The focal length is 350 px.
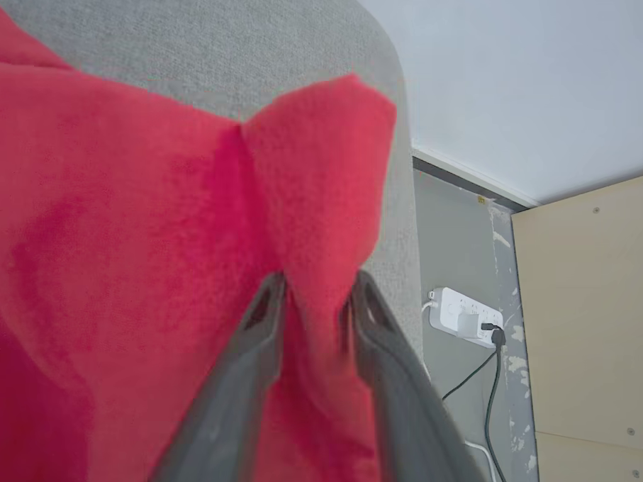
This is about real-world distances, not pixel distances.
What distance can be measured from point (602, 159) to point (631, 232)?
176mm

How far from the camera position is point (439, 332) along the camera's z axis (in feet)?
2.280

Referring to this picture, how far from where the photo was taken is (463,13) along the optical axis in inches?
17.96

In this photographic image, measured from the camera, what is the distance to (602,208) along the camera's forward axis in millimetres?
781

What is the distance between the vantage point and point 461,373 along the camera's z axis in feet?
2.284

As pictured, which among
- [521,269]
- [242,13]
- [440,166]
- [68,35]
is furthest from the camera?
[521,269]

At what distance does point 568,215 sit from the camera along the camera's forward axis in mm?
841

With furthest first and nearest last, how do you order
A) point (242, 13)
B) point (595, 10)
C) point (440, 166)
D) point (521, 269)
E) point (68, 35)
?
point (521, 269)
point (440, 166)
point (595, 10)
point (242, 13)
point (68, 35)

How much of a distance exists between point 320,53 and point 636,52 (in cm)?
50.9

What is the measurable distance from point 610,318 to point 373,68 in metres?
0.770

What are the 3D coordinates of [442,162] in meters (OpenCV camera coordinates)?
(0.263, -0.169, 0.760)

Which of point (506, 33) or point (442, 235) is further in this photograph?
point (442, 235)

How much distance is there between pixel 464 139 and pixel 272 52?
0.537 m

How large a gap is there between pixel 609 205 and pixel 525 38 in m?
0.521

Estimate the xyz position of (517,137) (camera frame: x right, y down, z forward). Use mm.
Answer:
(378, -199, 671)

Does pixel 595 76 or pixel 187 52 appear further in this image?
pixel 595 76

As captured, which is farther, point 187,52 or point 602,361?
point 602,361

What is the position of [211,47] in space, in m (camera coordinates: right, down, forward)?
(-0.066, -0.116, 0.219)

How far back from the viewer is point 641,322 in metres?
0.663

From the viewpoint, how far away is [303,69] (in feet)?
0.873

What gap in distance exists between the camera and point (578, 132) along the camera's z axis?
0.648m

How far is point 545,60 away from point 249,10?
47.2cm

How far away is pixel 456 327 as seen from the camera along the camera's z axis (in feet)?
2.280
